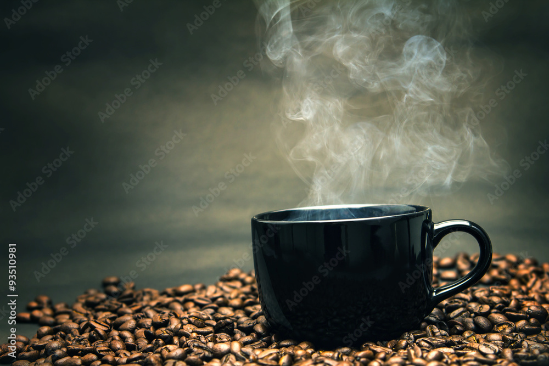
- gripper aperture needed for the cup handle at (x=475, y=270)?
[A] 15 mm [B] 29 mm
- [B]
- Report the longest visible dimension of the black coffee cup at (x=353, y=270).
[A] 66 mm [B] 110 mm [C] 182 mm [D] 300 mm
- [B]
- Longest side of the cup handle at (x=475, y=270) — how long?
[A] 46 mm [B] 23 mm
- [A]
